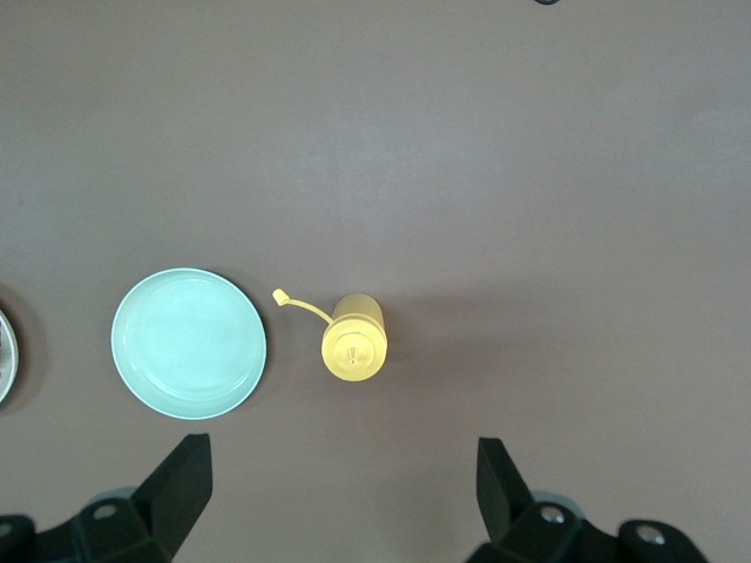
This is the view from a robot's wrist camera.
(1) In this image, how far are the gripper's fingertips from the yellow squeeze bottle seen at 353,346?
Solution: 257 mm
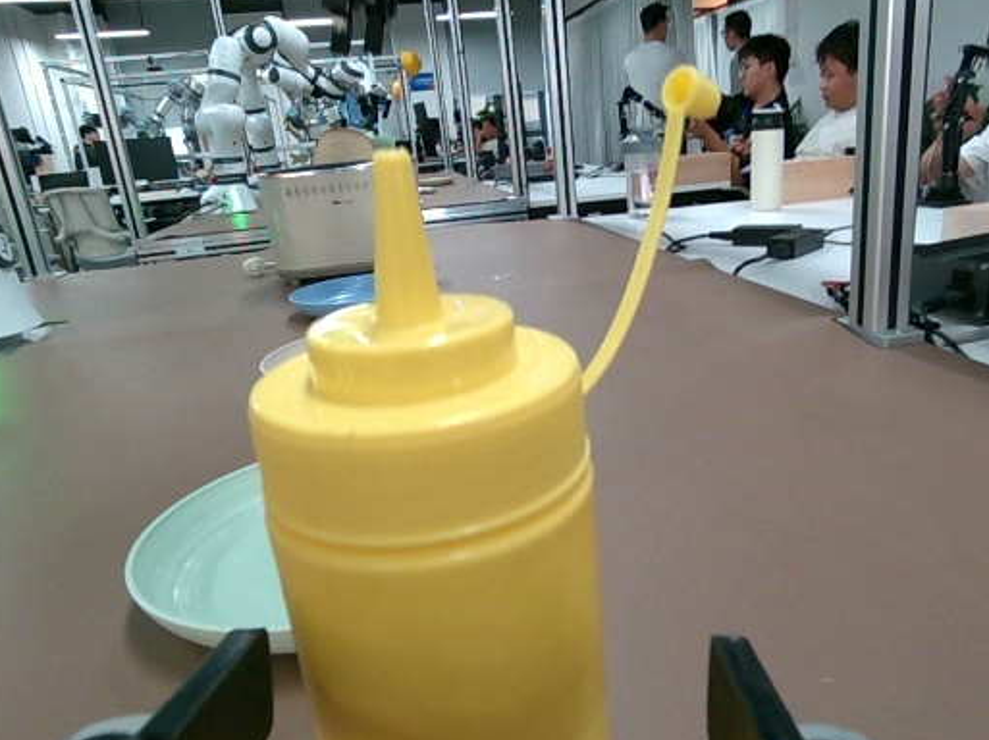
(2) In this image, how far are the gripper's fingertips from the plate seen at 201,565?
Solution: 275 mm
